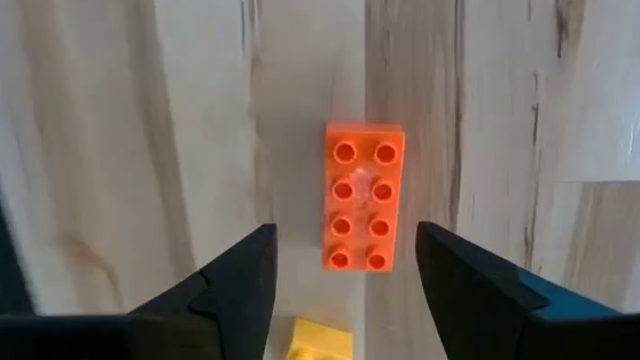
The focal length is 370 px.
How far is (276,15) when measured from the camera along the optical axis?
6.03 inches

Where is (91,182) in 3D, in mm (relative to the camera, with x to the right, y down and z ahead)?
(-113, 1, 182)

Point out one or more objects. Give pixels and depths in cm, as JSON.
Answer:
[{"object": "red-orange block", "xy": [365, 196], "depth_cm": 15.4}, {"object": "small yellow block", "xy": [314, 351], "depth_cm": 18.7}]

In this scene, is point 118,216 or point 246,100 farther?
point 118,216

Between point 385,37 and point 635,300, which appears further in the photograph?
point 635,300

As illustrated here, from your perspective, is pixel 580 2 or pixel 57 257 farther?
pixel 57 257

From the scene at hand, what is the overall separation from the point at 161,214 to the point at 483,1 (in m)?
0.175

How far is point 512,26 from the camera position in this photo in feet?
0.495

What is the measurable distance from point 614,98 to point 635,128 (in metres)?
0.018

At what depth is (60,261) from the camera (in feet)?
0.649

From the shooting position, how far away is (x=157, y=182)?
18.0cm

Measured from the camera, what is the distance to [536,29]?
151mm

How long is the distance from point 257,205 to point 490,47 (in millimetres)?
125

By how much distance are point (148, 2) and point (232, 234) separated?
0.111 meters

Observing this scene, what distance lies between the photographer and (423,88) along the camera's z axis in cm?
16.0

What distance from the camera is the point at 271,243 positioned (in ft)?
0.303

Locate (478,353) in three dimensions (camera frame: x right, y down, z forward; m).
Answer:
(0.032, 0.035, 0.075)

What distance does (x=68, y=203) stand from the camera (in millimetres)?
186
